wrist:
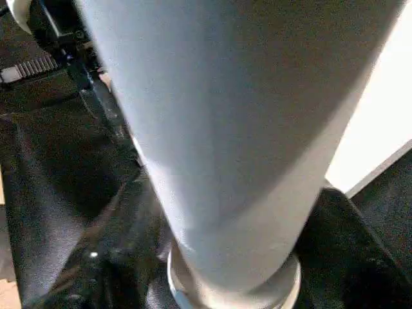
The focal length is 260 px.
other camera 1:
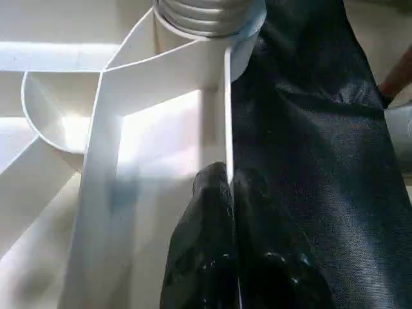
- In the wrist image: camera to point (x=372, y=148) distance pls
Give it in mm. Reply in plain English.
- Around 198 mm.
